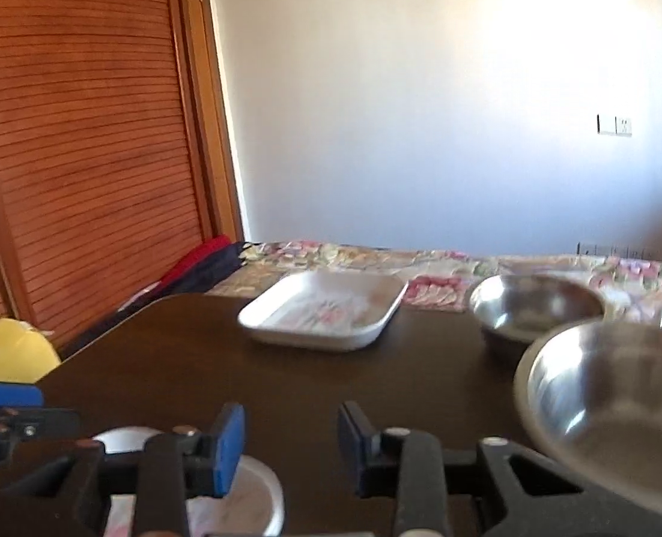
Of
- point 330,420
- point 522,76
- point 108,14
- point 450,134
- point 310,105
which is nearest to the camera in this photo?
point 330,420

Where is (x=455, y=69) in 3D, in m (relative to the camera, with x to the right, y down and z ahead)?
(0.570, -0.899, 1.820)

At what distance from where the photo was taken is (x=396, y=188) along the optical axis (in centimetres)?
211.1

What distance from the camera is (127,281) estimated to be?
1087 mm

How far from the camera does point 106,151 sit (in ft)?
3.266

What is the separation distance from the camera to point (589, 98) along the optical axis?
5.338 feet

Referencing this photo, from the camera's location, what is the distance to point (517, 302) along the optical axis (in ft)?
1.251

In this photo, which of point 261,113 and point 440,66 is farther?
point 261,113

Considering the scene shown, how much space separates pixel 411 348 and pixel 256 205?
2.151 m

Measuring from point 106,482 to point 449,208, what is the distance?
6.850 feet

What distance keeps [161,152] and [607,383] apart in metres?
1.217

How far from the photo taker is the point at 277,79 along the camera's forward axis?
2.140m

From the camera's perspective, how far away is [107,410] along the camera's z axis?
32.4cm

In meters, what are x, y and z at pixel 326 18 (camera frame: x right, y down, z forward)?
(0.001, -1.225, 1.942)

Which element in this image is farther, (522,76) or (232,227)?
(232,227)

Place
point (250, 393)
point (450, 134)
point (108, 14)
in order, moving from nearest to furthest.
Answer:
1. point (250, 393)
2. point (108, 14)
3. point (450, 134)

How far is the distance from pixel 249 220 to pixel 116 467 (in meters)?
2.453

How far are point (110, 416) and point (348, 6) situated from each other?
210.8 centimetres

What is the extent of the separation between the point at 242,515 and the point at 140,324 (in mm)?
342

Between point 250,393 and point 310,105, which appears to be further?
point 310,105

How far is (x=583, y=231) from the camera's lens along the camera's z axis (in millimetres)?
1824

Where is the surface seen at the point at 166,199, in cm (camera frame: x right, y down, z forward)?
(-46.8, -20.5, 121.4)

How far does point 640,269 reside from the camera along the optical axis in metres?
1.092
